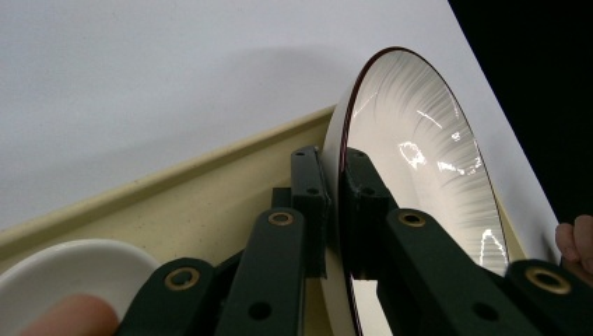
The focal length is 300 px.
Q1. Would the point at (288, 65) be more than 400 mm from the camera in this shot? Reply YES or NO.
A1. NO

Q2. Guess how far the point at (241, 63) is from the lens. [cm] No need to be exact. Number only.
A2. 14

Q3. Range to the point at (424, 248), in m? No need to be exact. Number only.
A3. 0.06

